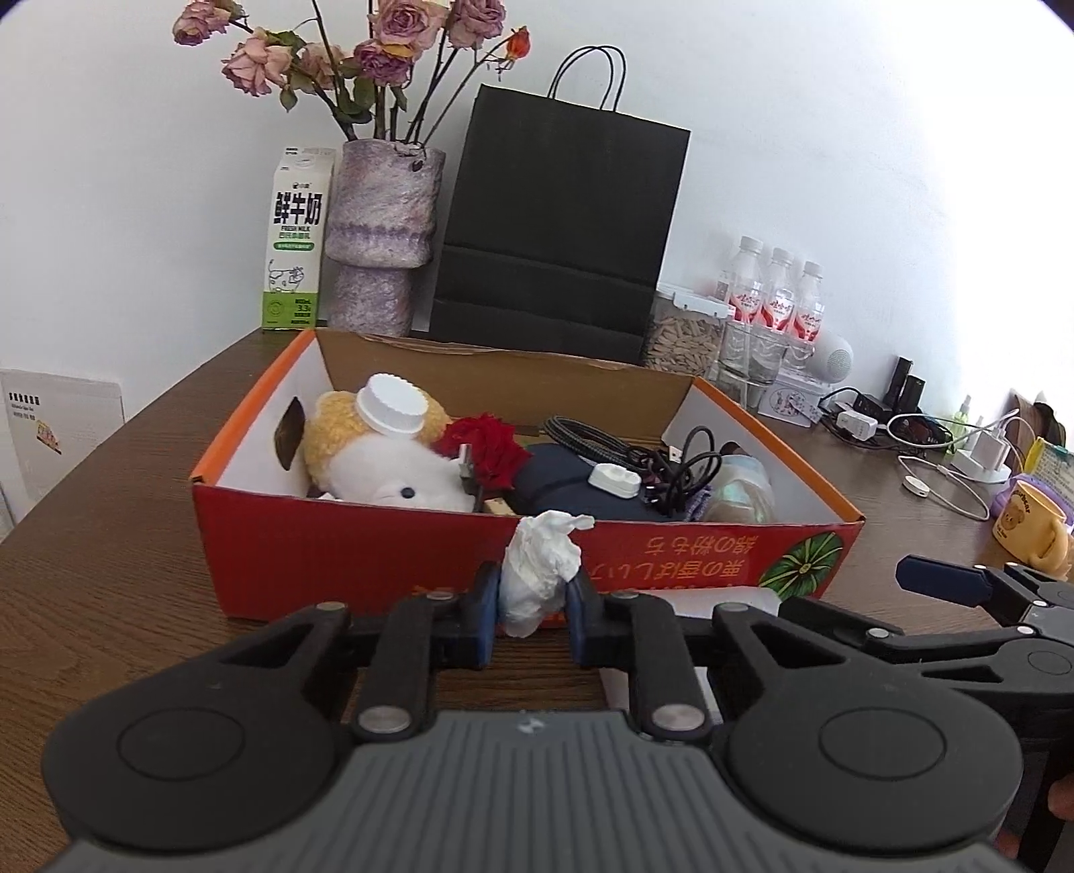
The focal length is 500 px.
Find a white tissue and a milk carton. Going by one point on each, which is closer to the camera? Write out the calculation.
White tissue: at (542, 559), depth ~ 12.9 cm
Milk carton: at (303, 174), depth ~ 48.6 cm
Comparison: 12.9 < 48.6
Closer to the camera: white tissue
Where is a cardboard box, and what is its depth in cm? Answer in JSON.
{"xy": [281, 550], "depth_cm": 17.0}
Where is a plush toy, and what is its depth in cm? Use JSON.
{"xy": [367, 444], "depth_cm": 25.1}
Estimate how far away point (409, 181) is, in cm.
48.9
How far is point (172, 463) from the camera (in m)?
0.28
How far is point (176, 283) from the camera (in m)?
0.60
